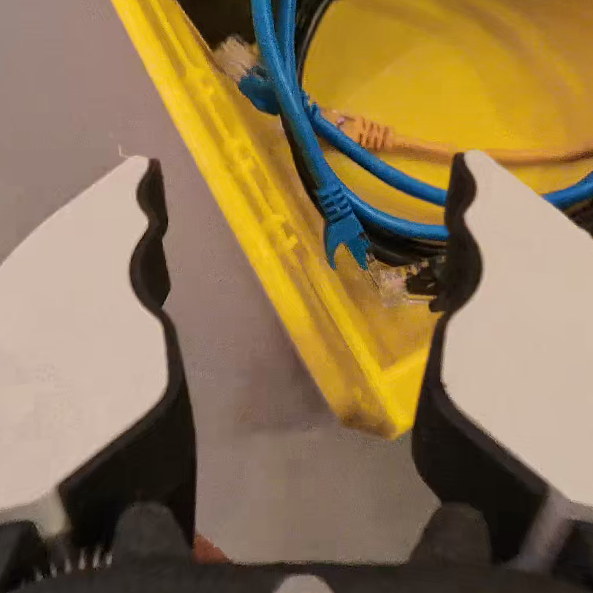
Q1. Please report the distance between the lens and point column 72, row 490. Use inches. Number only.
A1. 2.6

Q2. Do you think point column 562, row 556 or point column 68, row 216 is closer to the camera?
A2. point column 562, row 556

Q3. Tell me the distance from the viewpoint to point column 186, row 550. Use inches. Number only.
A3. 2.4

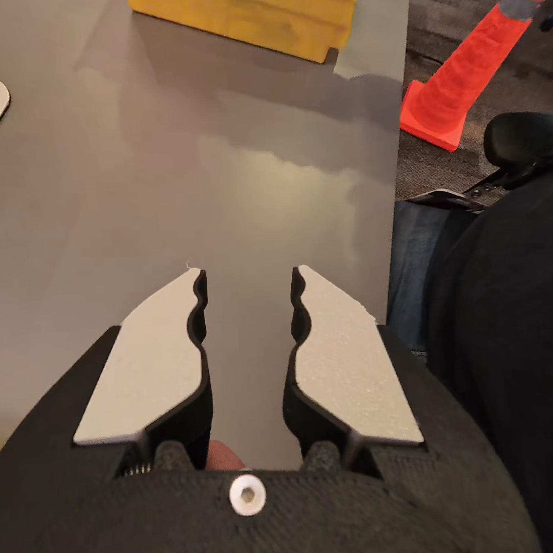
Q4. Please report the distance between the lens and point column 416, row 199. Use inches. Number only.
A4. 17.2

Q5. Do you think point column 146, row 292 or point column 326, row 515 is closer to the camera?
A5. point column 326, row 515

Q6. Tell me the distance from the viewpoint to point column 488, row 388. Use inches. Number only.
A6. 9.7

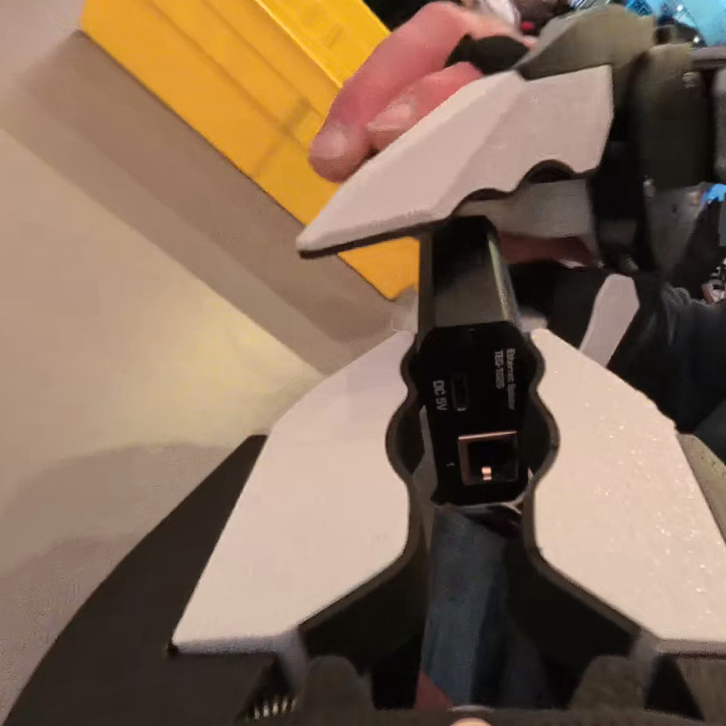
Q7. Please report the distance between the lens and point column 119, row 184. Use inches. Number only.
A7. 13.4

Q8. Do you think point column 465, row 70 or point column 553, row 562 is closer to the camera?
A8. point column 553, row 562

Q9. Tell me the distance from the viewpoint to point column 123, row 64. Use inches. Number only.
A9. 15.9

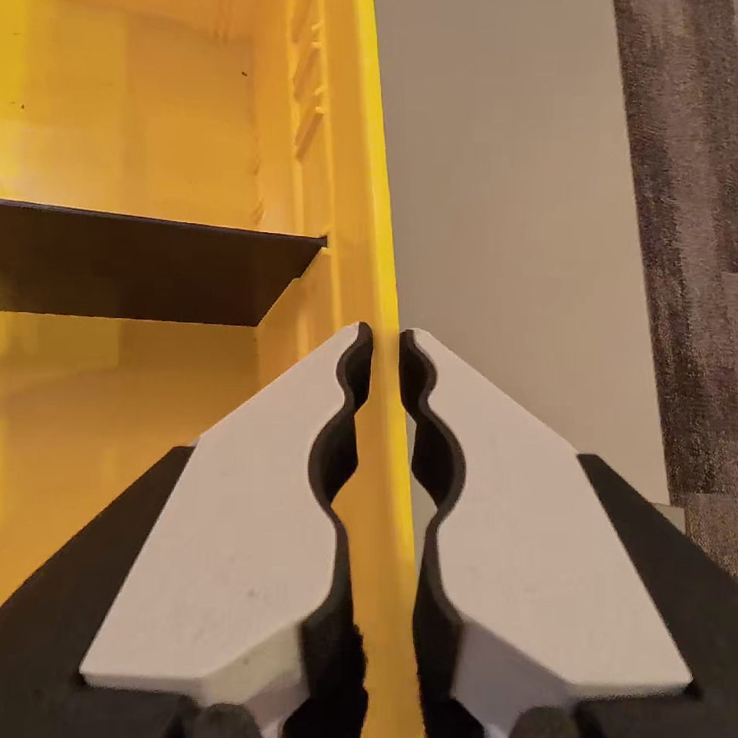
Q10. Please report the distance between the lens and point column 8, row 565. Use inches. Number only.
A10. 7.6

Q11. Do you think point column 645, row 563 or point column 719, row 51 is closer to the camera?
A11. point column 645, row 563

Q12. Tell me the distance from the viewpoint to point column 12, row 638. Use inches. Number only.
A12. 2.6

